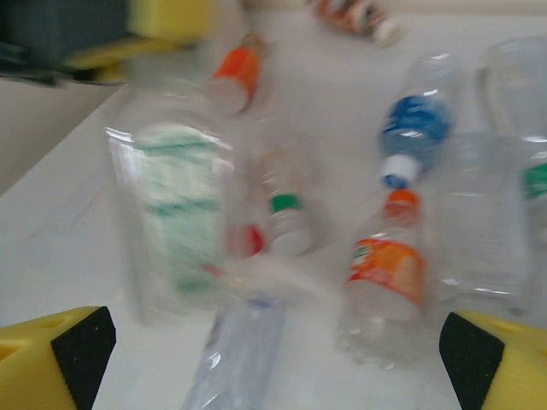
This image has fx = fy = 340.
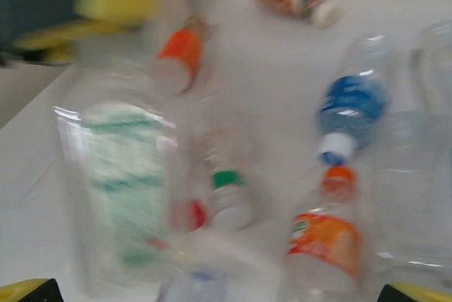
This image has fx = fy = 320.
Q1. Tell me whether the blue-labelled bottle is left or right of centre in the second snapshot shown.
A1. right

